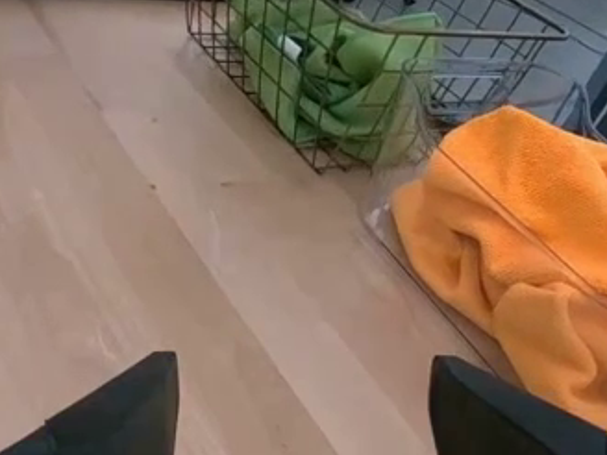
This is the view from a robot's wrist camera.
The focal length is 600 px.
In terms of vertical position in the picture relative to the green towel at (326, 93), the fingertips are further down.
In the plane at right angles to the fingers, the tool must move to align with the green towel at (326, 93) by 4.3 cm right and 2.5 cm up.
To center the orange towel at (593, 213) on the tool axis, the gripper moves 16.7 cm right and 2.5 cm down.
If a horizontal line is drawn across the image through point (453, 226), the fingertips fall below it.
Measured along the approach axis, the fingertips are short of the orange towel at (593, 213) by 20.9 cm.
